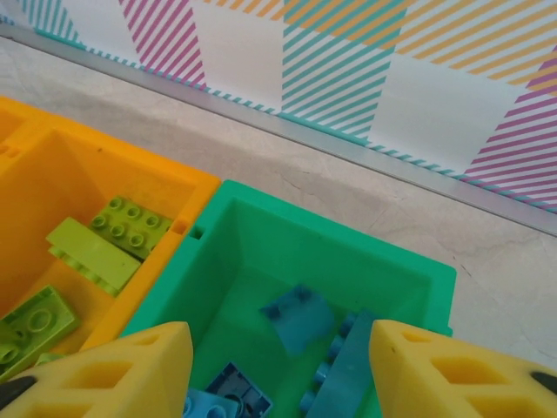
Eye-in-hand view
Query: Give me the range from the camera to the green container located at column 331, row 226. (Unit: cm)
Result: 16.4 centimetres
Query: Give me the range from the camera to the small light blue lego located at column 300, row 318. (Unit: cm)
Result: 19.4 centimetres
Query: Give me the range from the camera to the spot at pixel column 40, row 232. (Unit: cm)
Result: 21.6 centimetres
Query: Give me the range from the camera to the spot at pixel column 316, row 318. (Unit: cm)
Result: 19.6 centimetres
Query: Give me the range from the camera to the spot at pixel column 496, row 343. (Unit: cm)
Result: 20.9 centimetres
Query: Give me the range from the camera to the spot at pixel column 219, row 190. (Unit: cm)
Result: 17.5 centimetres
